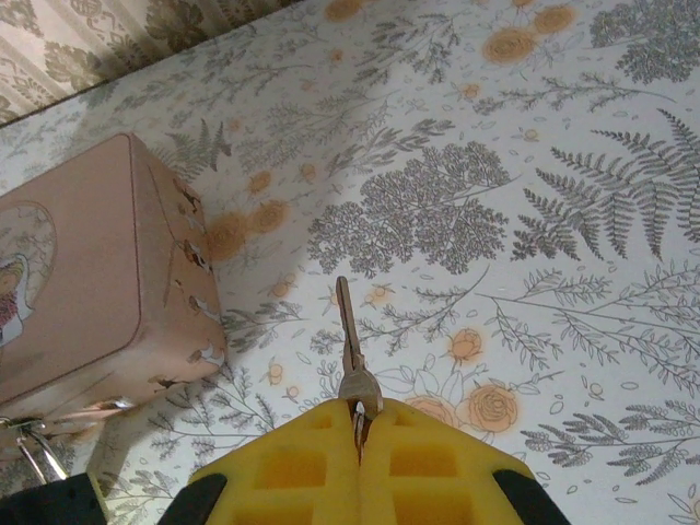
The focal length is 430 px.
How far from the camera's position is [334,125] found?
0.37 metres

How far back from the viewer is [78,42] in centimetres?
48.2

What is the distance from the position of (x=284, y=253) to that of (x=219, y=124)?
0.17 meters

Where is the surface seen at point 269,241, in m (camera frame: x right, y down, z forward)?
(-0.067, -0.017, 0.343)

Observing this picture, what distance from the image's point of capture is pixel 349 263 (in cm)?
31.3

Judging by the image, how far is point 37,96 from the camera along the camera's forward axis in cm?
53.4

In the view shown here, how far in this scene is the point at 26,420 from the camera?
269mm

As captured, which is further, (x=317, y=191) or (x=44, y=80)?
(x=44, y=80)

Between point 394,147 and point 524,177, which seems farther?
point 394,147

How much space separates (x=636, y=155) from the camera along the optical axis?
0.918 ft

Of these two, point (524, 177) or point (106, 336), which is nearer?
point (106, 336)

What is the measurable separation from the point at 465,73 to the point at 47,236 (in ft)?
1.12

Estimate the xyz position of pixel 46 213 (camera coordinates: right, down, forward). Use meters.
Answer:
(-0.222, -0.035, 0.306)

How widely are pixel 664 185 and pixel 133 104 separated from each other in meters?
0.51

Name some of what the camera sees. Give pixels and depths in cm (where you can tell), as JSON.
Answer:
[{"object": "table", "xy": [569, 219], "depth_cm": 27.6}, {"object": "key", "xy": [348, 334]}]

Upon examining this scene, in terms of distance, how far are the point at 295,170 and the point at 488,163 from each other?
15.7 cm

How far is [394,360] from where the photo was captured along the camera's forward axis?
0.27 metres

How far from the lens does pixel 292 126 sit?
387 millimetres
